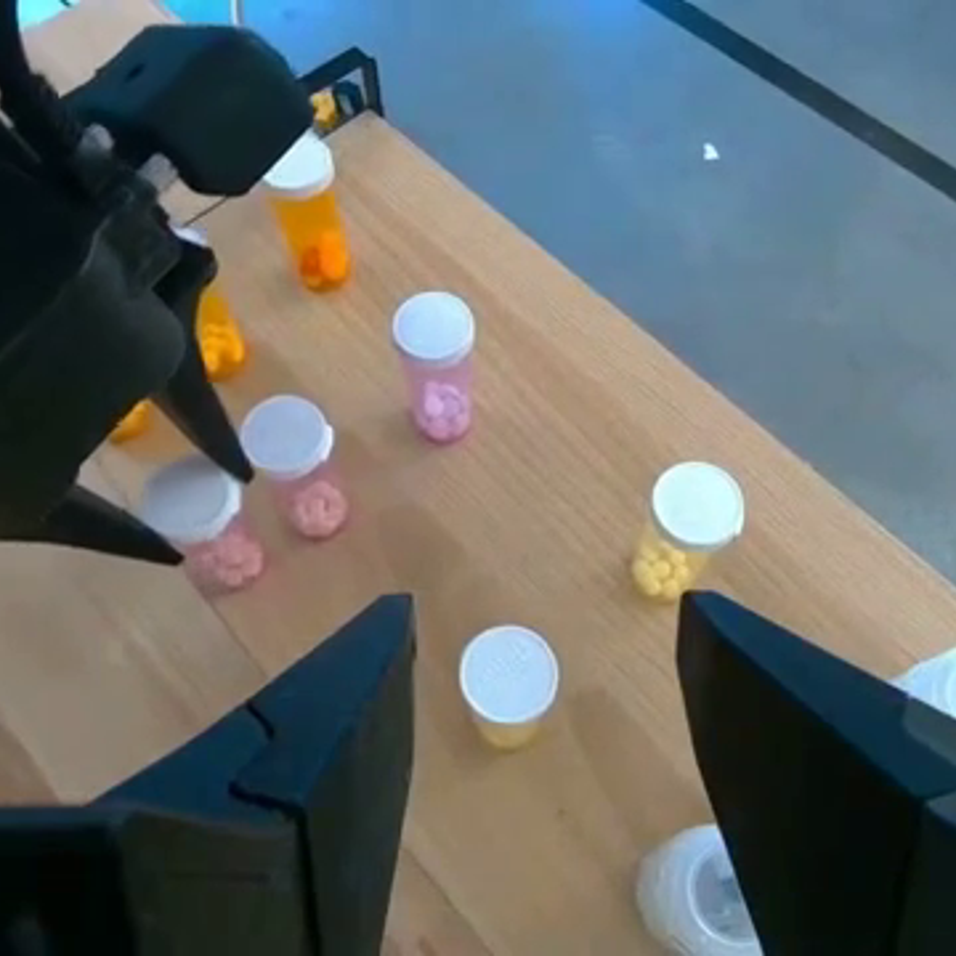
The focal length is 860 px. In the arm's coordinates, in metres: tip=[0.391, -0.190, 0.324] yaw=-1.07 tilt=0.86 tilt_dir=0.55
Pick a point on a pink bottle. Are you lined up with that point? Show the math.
Pink bottle: at (436, 319)
Where the gripper would land, going straight down: (544, 815)
Gap right in the image ≈ -0.031 m
Gap up in the image ≈ 0.143 m
Image right, in the arm's axes = (cos(yaw), sin(yaw)) = (cos(-1.07), sin(-1.07)) = (0.480, -0.877)
Image up, in the arm's axes = (-sin(yaw), cos(yaw)) = (0.877, 0.480)
Move = gap right * image right + gap up * image up = -0.031 * (0.480, -0.877) + 0.143 * (0.877, 0.480) = (0.111, 0.096) m
New position = tip + move = (0.391, -0.190) + (0.111, 0.096) = (0.502, -0.094) m
Length of the move = sqrt(0.111^2 + 0.096^2) = 0.147 m
Lined up (within 0.02 m)? 0.147 >= 0.02, so no
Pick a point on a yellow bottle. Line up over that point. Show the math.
Yellow bottle: at (330, 269)
Where the gripper would land, going straight down: (544, 815)
Gap right in the image ≈ -0.082 m
Gap up in the image ≈ 0.208 m
Image right, in the arm's axes = (cos(yaw), sin(yaw)) = (cos(-1.07), sin(-1.07)) = (0.480, -0.877)
Image up, in the arm's axes = (-sin(yaw), cos(yaw)) = (0.877, 0.480)
Move = gap right * image right + gap up * image up = -0.082 * (0.480, -0.877) + 0.208 * (0.877, 0.480) = (0.143, 0.172) m
New position = tip + move = (0.391, -0.190) + (0.143, 0.172) = (0.534, -0.018) m
Length of the move = sqrt(0.143^2 + 0.172^2) = 0.224 m
Lined up to begin with (within 0.02 m)? 0.224 >= 0.02, so no
